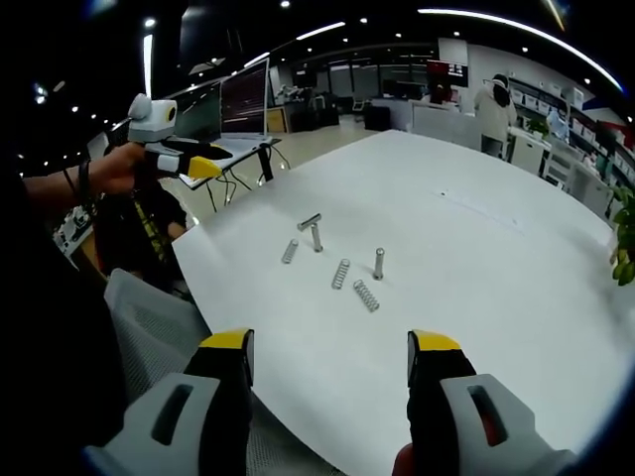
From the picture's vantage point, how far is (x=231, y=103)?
1.837ft

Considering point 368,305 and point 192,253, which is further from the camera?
point 192,253

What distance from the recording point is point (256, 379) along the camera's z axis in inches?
8.65

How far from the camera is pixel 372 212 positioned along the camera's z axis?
455 millimetres

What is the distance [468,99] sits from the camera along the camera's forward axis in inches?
71.32

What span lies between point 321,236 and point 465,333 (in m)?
0.309

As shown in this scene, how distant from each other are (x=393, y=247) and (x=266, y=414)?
13.16 inches

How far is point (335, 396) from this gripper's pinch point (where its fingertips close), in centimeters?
13.9

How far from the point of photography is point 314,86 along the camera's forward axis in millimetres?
4400

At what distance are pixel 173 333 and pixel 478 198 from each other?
72.2cm

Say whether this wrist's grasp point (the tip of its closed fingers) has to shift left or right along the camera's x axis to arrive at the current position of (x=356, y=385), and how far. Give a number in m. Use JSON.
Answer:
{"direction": "right", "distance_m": 0.033}

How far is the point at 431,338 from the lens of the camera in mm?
87

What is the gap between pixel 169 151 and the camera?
211 mm

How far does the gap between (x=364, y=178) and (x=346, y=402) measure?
553mm

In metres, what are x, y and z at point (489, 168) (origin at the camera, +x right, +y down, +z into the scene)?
(0.656, -0.298, 0.611)

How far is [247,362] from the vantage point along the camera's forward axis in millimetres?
79

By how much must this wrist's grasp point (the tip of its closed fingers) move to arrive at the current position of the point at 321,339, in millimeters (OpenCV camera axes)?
(-9, 67, 132)

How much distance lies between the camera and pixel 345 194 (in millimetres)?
525

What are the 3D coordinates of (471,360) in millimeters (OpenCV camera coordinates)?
(192, 155, 193)

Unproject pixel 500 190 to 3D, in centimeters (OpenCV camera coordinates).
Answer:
(55.7, -16.5, 48.2)

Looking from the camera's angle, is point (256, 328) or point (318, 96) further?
point (318, 96)

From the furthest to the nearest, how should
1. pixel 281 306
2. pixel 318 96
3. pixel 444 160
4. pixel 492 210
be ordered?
pixel 318 96
pixel 444 160
pixel 492 210
pixel 281 306

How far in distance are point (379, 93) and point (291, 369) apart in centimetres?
578.8

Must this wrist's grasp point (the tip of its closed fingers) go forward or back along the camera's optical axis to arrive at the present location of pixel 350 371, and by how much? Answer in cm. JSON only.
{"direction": "forward", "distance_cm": 9.5}

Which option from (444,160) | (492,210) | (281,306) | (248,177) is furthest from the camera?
(248,177)

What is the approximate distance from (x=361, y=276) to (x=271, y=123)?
5.410 m

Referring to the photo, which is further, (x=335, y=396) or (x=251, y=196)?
(x=251, y=196)
